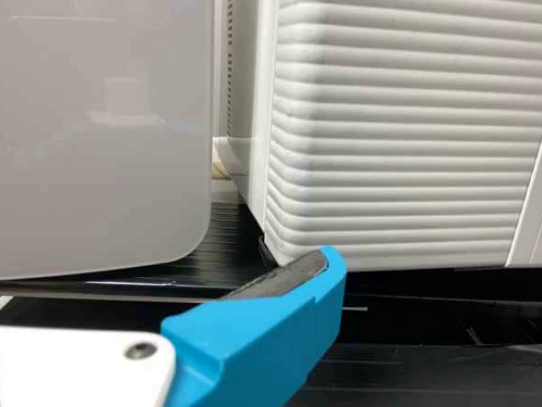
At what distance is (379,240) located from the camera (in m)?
0.221

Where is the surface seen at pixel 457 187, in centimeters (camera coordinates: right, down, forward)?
(9.5, -0.8, 21.3)

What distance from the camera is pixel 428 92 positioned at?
193 millimetres

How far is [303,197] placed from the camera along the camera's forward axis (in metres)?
0.209

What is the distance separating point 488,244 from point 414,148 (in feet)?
0.241

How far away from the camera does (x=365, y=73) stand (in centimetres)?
18.9

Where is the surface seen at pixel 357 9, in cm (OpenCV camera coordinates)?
(3.7, -8.2, 17.9)

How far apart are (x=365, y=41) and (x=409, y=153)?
57mm

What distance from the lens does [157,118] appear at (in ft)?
0.731

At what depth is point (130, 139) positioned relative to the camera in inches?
8.81

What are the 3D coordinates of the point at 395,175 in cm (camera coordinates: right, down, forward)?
(6.1, -1.4, 20.7)

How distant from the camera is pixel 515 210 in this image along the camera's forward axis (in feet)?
0.725

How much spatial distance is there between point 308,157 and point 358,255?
0.062m

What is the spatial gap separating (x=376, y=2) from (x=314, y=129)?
0.191 ft

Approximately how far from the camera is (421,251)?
22.5 cm

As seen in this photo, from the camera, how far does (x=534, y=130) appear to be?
20.4cm
